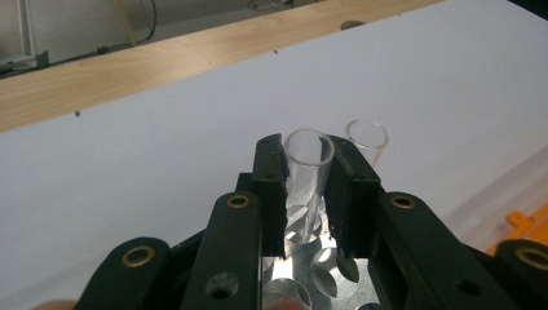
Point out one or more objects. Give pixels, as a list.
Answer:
- clear glass tube [306,169]

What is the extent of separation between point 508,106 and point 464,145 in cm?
8.8

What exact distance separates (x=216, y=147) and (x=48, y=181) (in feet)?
0.401

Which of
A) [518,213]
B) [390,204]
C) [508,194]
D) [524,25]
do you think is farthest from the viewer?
[524,25]

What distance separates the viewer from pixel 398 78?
30.0 centimetres

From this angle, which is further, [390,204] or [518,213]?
[518,213]

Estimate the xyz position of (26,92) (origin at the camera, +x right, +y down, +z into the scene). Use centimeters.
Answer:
(-24.6, -6.2, 27.6)

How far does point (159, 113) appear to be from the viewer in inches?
9.69

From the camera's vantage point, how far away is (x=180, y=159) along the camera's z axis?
219 mm

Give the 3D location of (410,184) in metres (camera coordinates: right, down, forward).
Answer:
(0.109, 0.023, 0.223)

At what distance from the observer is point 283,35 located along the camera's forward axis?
0.368 meters

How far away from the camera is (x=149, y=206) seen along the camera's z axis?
19.6cm

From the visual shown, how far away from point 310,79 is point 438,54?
6.69 inches

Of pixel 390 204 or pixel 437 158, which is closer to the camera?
pixel 390 204

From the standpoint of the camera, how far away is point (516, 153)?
0.251m

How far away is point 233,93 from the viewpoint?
0.266 metres

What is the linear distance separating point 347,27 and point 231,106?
9.26 inches

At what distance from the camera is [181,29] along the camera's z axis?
1527mm
